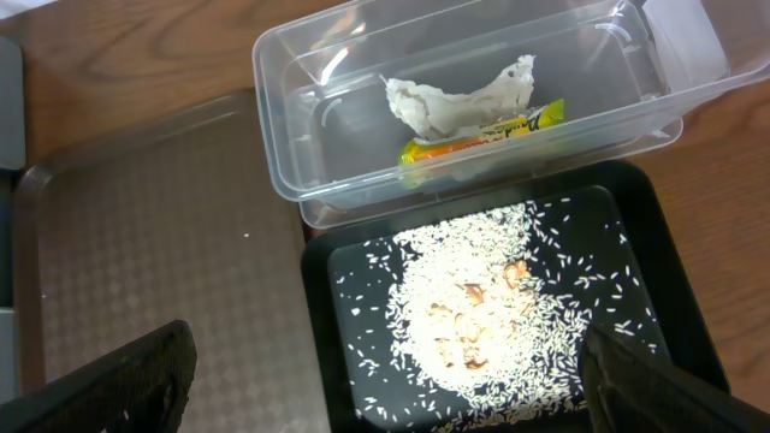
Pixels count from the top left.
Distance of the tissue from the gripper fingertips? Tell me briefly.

Around 0.28 m, I'd say.

